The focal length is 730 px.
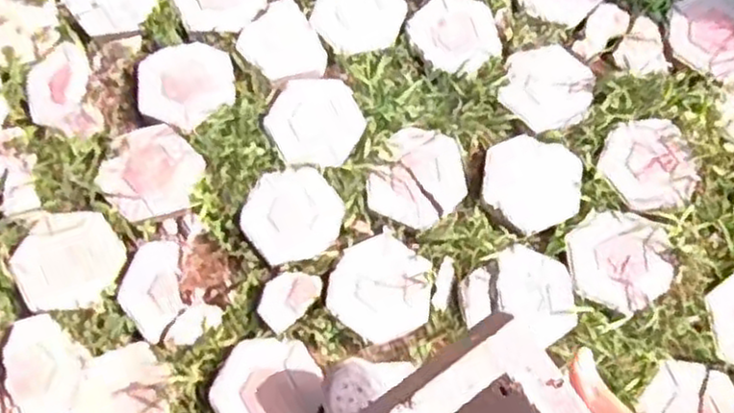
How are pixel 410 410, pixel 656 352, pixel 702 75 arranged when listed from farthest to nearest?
pixel 702 75 > pixel 656 352 > pixel 410 410

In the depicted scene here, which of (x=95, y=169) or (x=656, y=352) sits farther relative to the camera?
(x=95, y=169)

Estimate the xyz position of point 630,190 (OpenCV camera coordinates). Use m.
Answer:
(0.538, -0.032, 1.451)

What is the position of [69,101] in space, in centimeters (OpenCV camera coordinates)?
(-63.6, -22.7, 159.5)

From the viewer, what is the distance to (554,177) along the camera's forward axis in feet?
4.839

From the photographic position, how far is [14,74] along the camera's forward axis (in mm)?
1610

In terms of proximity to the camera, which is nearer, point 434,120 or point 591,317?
point 591,317

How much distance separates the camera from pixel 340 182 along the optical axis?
151.2cm

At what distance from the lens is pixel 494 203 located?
57.57 inches

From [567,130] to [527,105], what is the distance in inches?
3.92

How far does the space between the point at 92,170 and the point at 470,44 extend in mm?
839

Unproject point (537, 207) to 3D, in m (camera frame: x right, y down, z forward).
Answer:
(0.346, 0.003, 1.455)

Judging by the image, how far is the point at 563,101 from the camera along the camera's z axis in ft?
4.970

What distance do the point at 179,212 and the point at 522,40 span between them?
821 mm

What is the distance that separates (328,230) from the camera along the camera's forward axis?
1.492 m

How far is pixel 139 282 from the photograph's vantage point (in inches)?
57.89

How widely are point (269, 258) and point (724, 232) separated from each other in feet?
2.990

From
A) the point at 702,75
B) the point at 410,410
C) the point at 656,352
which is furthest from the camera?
the point at 702,75

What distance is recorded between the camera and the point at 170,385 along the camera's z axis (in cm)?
139.7

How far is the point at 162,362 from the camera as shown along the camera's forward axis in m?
1.411

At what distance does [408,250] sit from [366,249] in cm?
8.6

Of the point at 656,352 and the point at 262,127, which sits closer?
the point at 656,352

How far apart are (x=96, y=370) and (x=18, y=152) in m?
0.503
